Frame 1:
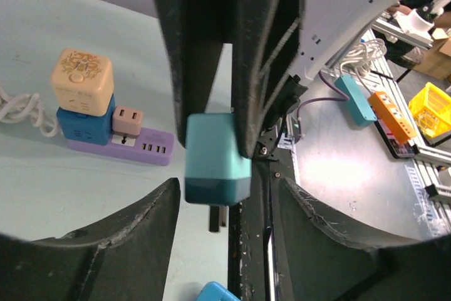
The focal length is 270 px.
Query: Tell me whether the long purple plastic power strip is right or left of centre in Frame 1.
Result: left
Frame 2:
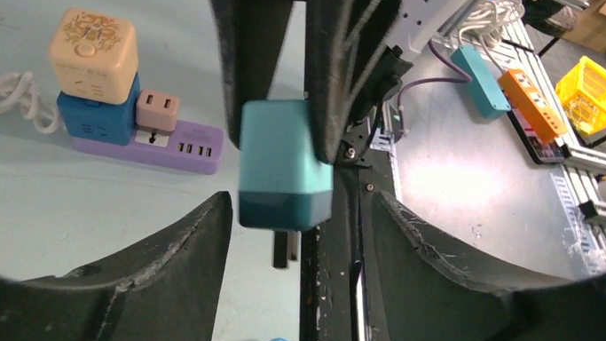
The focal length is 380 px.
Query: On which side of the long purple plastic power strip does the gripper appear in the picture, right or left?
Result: right
